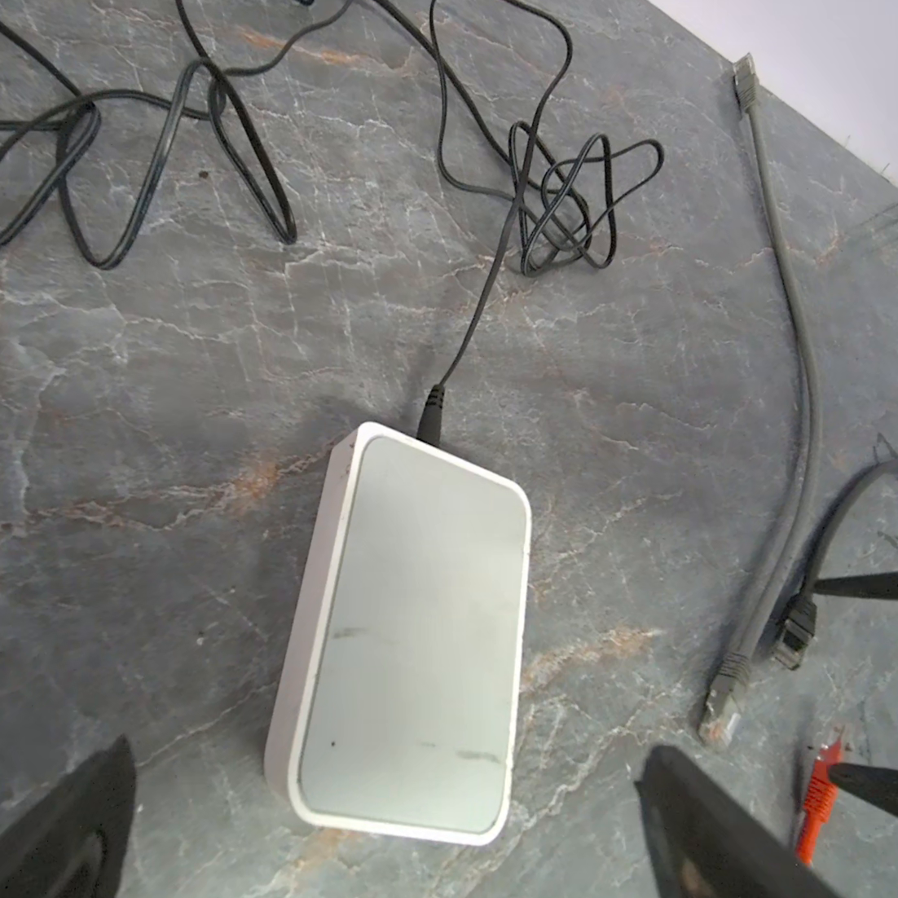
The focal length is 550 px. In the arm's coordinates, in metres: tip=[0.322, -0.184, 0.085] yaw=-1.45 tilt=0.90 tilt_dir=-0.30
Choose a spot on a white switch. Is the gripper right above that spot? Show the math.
White switch: at (411, 634)
Where the gripper would land: (248, 745)
Offset right in the picture ≈ 0.040 m
Offset up in the picture ≈ 0.028 m
Picture right, in the arm's axes = (cos(yaw), sin(yaw)) = (cos(-1.45), sin(-1.45)) = (0.121, -0.993)
Picture up, in the arm's axes = (-sin(yaw), cos(yaw)) = (0.993, 0.121)
Move = offset right × picture right + offset up × picture up = 0.040 × (0.121, -0.993) + 0.028 × (0.993, 0.121) = (0.033, -0.036) m
Goal = tip + move = (0.322, -0.184) + (0.033, -0.036) = (0.355, -0.220) m
Distance to move = √(0.033² + (-0.036)²) = 0.049 m
Lined up (within 0.02 m)? 0.049 ≥ 0.02, so no
